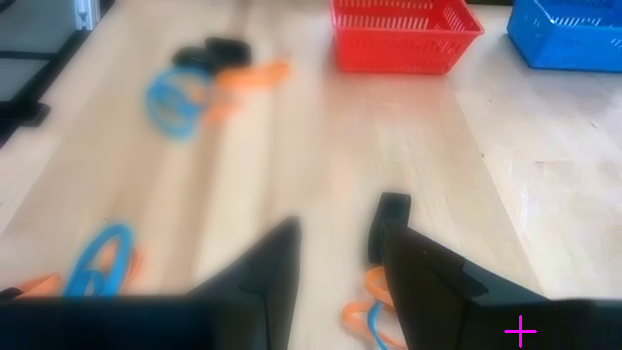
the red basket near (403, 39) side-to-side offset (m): right by 0.080
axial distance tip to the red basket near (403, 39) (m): 0.248
